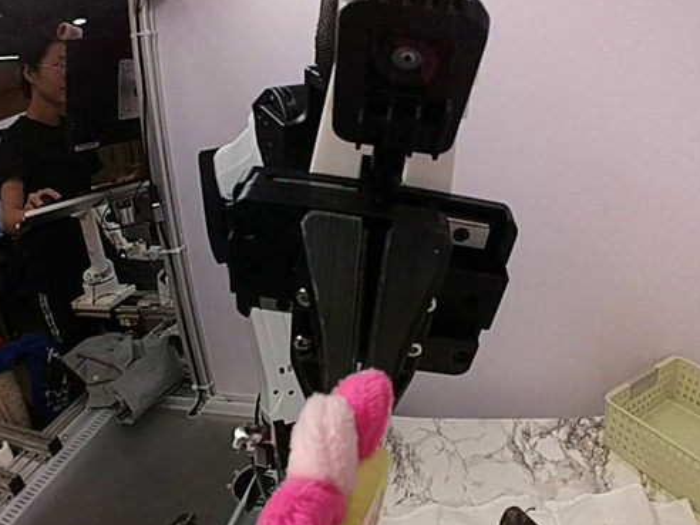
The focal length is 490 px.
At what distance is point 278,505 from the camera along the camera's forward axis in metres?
0.065

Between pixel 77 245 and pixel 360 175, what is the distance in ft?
4.488

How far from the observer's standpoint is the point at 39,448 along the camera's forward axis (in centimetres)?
69.4

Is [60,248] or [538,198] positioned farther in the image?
[60,248]

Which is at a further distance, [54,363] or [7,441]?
[54,363]

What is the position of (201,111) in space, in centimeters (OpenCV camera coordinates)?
(-22.7, -23.4, 70.1)

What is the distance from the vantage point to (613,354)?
2.296 feet

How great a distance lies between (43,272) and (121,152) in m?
0.621

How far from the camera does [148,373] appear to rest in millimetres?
827

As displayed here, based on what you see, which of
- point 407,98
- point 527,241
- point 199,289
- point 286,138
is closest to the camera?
point 407,98

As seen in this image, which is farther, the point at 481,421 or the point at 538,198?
the point at 481,421

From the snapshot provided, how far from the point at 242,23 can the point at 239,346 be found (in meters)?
0.531

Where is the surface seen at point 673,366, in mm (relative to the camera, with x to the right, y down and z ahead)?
(537, 164, 668)

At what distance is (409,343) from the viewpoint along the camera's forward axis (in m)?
0.134

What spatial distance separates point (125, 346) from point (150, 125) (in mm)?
426

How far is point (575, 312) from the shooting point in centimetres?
69.1

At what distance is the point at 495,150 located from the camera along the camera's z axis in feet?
2.108

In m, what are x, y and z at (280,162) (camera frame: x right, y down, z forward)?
(-0.040, -0.058, 0.278)

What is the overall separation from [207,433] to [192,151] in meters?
0.462

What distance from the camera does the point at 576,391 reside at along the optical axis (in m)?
0.733

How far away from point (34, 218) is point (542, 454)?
952mm

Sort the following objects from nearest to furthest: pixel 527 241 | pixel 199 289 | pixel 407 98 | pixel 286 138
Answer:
pixel 407 98 → pixel 286 138 → pixel 527 241 → pixel 199 289

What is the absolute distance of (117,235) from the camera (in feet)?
4.077
